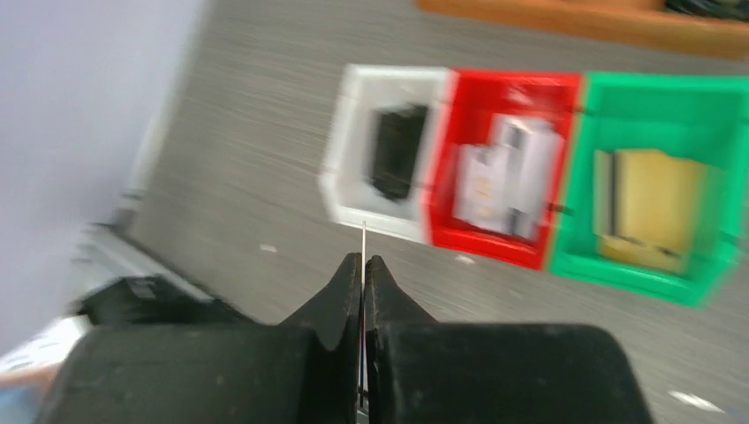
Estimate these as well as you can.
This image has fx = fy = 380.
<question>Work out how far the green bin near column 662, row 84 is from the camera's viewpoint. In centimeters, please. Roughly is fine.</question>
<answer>Roughly 31 cm.</answer>
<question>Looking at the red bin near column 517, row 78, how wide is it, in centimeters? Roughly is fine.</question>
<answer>12 cm wide.</answer>
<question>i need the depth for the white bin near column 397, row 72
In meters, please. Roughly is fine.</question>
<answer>I'd estimate 0.41 m.</answer>
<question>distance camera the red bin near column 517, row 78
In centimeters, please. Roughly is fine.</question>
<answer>The camera is 35 cm from the red bin near column 517, row 78.</answer>
